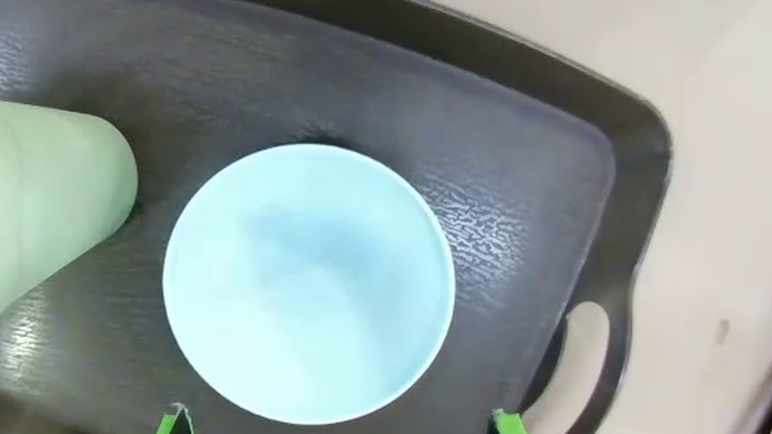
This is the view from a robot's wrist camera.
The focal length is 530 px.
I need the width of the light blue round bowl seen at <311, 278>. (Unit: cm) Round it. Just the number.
11
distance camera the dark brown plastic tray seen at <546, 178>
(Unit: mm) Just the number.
242
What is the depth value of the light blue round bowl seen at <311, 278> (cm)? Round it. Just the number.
21
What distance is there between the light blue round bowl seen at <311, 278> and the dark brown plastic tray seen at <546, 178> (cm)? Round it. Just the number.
13
